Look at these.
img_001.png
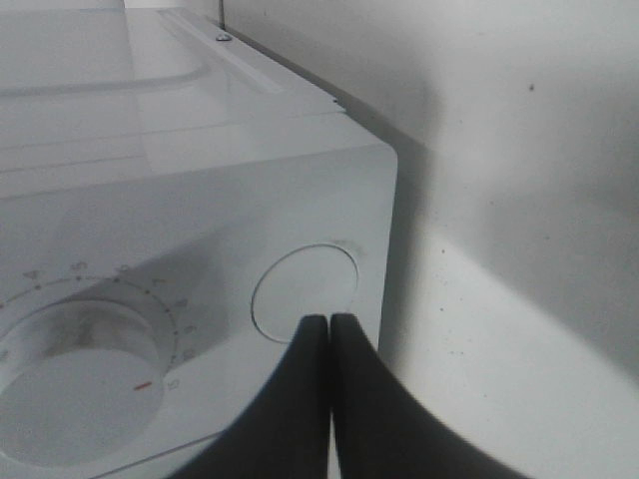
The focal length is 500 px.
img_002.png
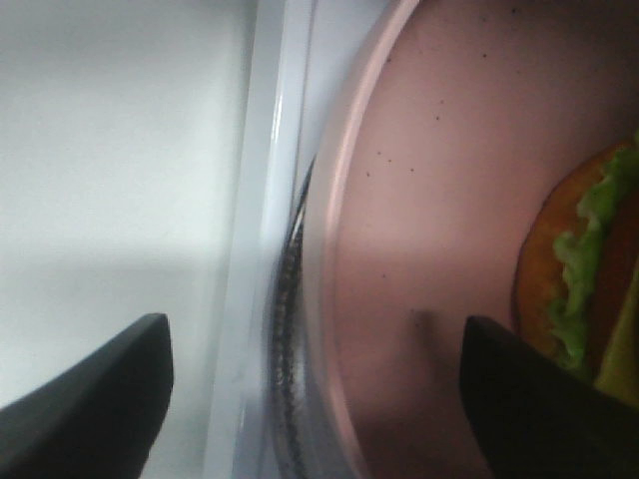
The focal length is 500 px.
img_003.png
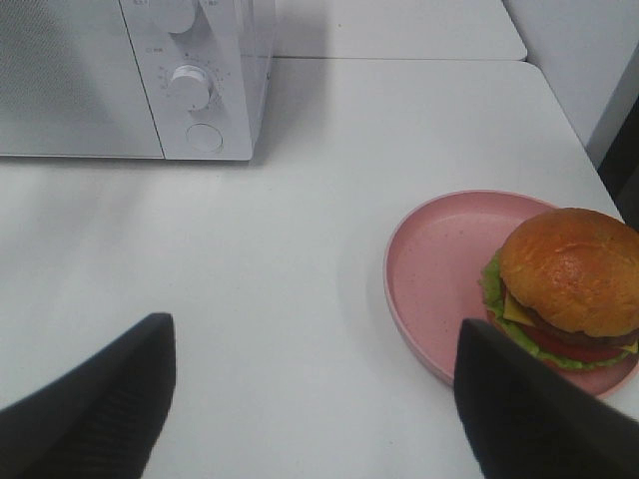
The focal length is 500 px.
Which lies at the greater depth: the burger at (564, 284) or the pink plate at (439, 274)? The pink plate is the farther one.
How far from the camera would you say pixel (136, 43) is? 42.7 cm.
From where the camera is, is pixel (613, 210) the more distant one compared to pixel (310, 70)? No.
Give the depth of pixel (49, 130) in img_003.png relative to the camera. Looks like 49.3 cm.
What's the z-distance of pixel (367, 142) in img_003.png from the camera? The depth is 56.5 cm.
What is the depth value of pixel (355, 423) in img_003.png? It's 34.8 cm away.
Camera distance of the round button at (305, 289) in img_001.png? That's 14.6 cm.
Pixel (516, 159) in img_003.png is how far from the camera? About 54.2 cm.
